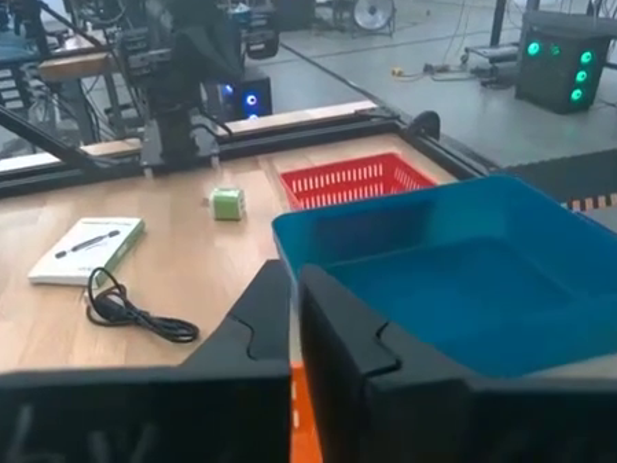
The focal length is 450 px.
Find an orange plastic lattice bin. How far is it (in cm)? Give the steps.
Position in the image: (351, 180)
Opposite edges: (287, 192), (414, 169)
Size in pixels = √((414 − 287)² + (192 − 169)²) = 129 px
Real size ≈ 15.0 cm
Depth = focal length × real size / size in pixels = 450 × 15.0 / 129 = 52.3 cm
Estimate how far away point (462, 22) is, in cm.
433.7
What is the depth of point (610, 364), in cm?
32.1
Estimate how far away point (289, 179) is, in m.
0.539
